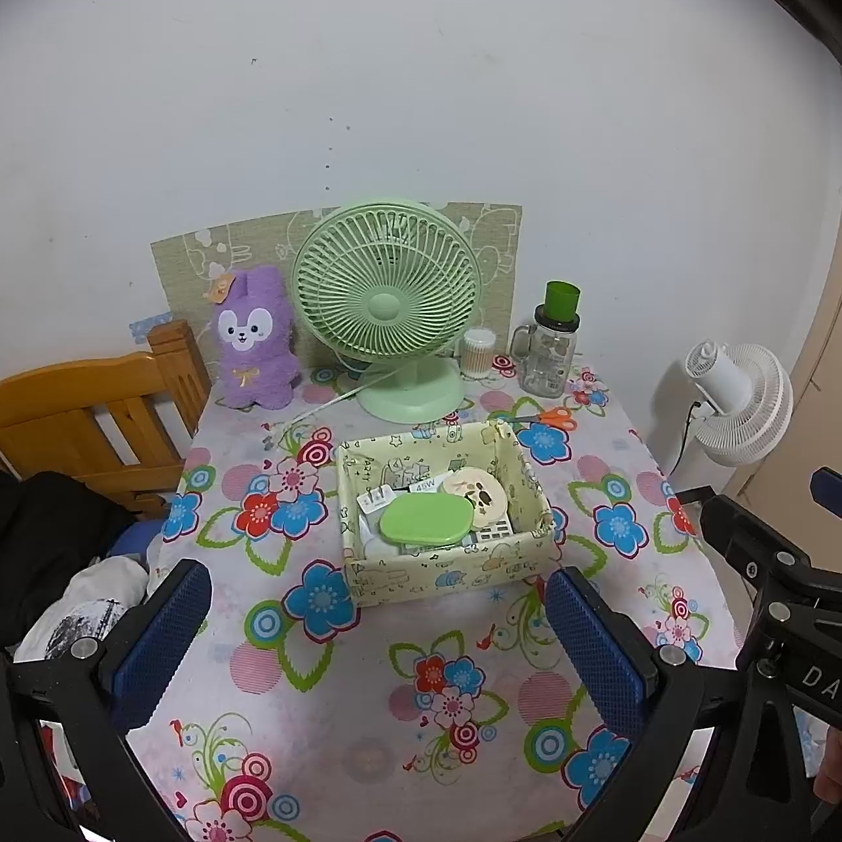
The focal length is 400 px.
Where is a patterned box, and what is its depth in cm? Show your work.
Position in the image: (412, 456)
Edges: (429, 429), (456, 591)
Apparent span = sqrt((456 - 429)**2 + (591 - 429)**2) = 164 px
Physical span ~ 17.5 cm
Depth = focal length * physical span / apparent span = 400 * 17.5 / 164 = 42.7 cm
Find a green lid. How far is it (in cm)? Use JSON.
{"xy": [562, 296], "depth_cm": 49.8}
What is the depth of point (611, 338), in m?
0.71
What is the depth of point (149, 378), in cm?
63.8
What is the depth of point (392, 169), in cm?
48.2
